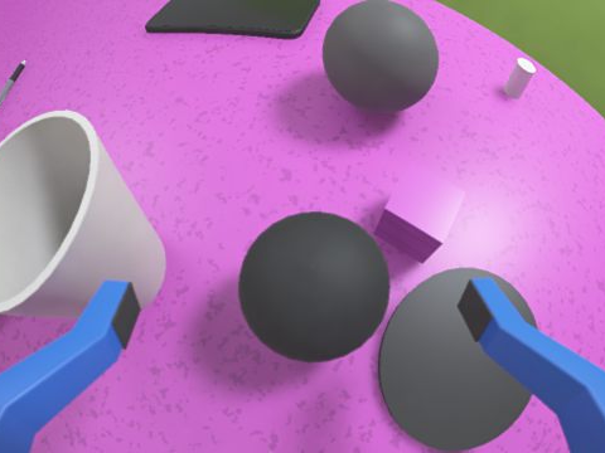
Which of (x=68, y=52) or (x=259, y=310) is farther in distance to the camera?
(x=68, y=52)

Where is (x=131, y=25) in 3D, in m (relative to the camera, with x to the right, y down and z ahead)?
(-0.167, -0.206, 0.257)

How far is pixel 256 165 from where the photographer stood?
17.8cm

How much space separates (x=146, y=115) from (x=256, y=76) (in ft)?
0.265

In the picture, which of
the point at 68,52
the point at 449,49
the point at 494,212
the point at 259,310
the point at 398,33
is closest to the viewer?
the point at 259,310

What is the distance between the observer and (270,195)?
0.170 meters

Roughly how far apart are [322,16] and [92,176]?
0.781 ft

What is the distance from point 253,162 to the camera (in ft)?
0.588

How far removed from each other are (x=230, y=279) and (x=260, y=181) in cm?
5.5

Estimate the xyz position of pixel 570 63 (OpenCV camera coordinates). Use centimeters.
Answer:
(40.6, -23.6, 33.4)

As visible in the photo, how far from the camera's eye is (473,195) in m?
0.167

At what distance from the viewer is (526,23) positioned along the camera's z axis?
0.349 meters

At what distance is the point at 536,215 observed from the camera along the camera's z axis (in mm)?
161

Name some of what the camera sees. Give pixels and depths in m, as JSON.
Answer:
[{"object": "cap", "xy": [519, 78], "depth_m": 0.181}, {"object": "cube", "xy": [420, 213], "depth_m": 0.132}, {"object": "cup", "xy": [38, 218], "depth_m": 0.123}, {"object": "phone", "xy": [235, 18], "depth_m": 0.230}, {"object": "ball", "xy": [314, 287], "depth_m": 0.094}, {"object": "coaster", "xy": [448, 368], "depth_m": 0.129}]

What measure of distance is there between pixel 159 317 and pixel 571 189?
25.9cm

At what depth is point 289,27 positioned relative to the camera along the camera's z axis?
0.721 ft

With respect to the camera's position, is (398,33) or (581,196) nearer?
(398,33)

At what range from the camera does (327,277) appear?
9.5 centimetres
